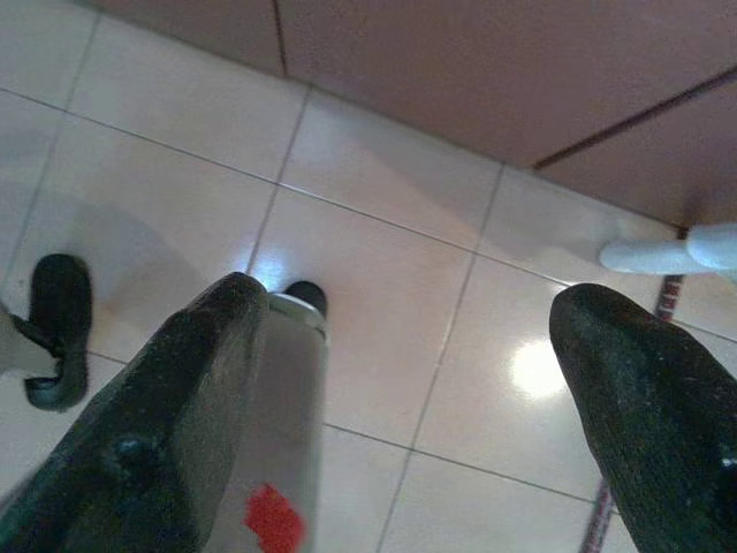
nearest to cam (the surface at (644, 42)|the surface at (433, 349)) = surface at (644, 42)
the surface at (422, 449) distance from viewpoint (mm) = 675
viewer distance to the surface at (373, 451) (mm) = 670
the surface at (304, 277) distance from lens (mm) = 646
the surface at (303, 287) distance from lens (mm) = 632
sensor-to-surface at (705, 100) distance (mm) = 365
